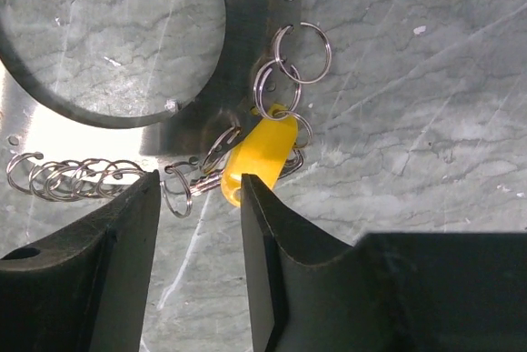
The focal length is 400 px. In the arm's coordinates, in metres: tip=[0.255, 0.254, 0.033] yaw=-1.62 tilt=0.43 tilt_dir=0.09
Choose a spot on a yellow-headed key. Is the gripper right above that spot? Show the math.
Yellow-headed key: at (261, 154)
Where the gripper would land: (206, 151)
Gap right in the picture ≈ 0.023 m
Gap up in the picture ≈ 0.007 m
Picture right, in the arm's axes = (cos(yaw), sin(yaw)) = (cos(-1.62), sin(-1.62)) = (-0.049, -0.999)
Picture up, in the arm's axes = (-sin(yaw), cos(yaw)) = (0.999, -0.049)
Move = gap right · picture right + gap up · picture up = 0.023 · (-0.049, -0.999) + 0.007 · (0.999, -0.049) = (0.006, -0.023) m
Goal = tip + move = (0.255, 0.254) + (0.006, -0.023) = (0.261, 0.231) m
Distance to move = √(0.006² + (-0.023)²) = 0.024 m
Lined up (within 0.02 m)? 0.024 ≥ 0.02, so no
